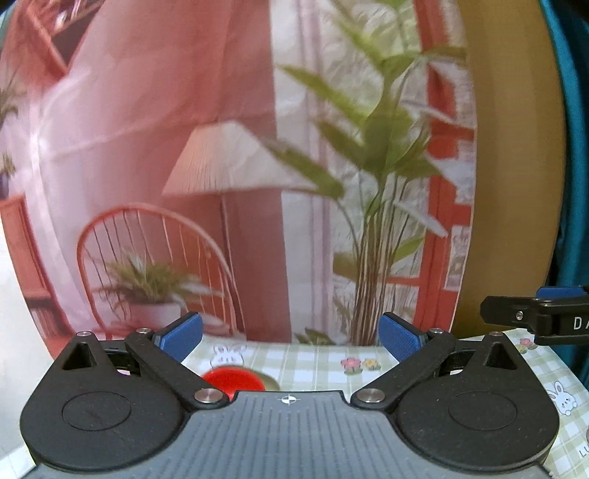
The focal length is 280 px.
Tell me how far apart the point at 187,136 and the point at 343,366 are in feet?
1.800

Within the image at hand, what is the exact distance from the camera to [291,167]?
1.569 ft

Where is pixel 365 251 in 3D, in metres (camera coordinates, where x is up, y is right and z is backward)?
(-0.006, 0.153, -0.538)

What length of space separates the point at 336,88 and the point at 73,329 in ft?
3.115

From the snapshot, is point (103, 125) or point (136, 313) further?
point (136, 313)

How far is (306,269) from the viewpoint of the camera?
569 mm

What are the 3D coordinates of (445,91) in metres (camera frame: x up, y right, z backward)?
(0.300, 0.299, -0.402)

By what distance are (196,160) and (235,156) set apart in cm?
7.6

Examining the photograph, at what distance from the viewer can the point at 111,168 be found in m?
0.472

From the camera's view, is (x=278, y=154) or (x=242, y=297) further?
(x=242, y=297)

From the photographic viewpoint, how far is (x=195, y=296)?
0.615m

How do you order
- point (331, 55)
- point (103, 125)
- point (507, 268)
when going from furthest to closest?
point (507, 268)
point (103, 125)
point (331, 55)

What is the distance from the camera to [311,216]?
20.29 inches

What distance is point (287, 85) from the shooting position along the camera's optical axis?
0.419m

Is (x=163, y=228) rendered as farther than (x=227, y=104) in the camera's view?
Yes

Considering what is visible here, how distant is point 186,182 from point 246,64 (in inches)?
9.70

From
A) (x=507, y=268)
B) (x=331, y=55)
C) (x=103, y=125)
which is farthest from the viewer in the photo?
(x=507, y=268)

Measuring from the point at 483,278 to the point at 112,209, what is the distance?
2.986 ft

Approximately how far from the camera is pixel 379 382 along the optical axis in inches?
2.56

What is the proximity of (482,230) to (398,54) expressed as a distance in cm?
44.7

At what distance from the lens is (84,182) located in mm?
479

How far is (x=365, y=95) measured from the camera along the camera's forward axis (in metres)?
0.422

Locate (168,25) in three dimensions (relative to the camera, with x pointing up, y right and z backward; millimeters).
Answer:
(433, -235, -364)
